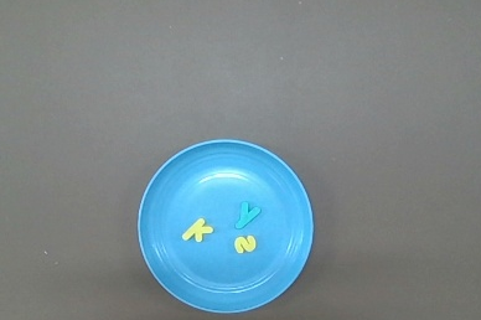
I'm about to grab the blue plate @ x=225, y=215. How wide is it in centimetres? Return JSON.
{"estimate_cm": 19.7}
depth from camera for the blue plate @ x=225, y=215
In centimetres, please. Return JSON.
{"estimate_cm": 55.8}
